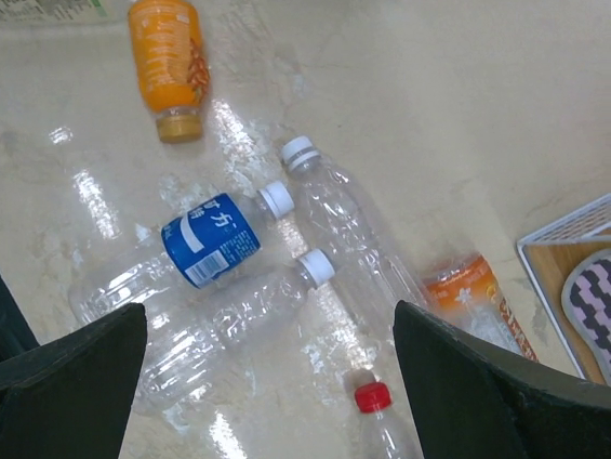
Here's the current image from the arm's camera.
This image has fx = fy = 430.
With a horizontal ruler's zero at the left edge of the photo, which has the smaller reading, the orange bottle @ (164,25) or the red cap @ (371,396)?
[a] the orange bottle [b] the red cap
[a] the orange bottle

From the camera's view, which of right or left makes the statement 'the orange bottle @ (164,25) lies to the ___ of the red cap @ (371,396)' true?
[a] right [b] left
[b] left

